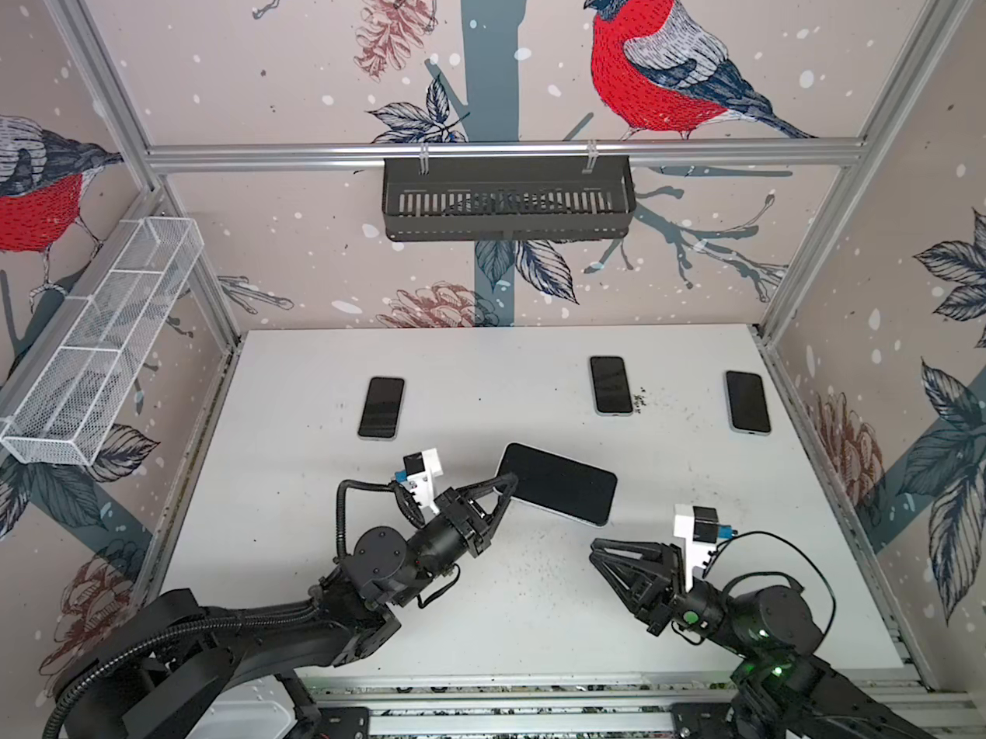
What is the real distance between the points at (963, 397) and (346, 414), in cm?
97.6
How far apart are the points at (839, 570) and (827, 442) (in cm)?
27.6
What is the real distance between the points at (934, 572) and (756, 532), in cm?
47.6
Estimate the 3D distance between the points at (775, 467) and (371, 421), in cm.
75.8
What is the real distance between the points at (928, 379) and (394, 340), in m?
0.961
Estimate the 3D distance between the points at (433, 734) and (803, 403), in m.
0.953
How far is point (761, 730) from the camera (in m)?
0.643
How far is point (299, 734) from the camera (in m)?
0.644
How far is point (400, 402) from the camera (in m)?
1.118
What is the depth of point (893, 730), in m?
0.540
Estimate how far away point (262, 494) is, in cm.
99.9
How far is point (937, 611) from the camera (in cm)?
82.4
